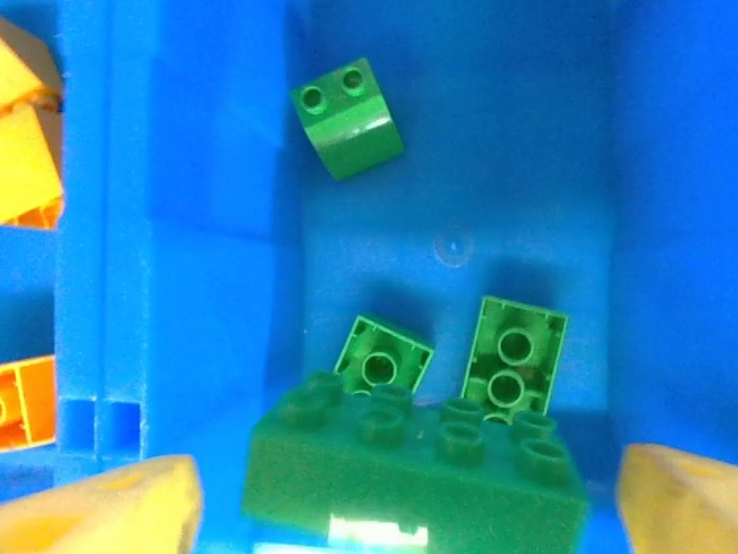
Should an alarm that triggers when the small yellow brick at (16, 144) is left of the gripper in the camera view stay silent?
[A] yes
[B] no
B
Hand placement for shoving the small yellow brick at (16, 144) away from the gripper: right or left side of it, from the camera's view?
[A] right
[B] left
A
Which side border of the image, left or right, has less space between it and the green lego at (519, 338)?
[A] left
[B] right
B
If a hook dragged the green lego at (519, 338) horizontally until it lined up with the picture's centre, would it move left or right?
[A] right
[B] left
B
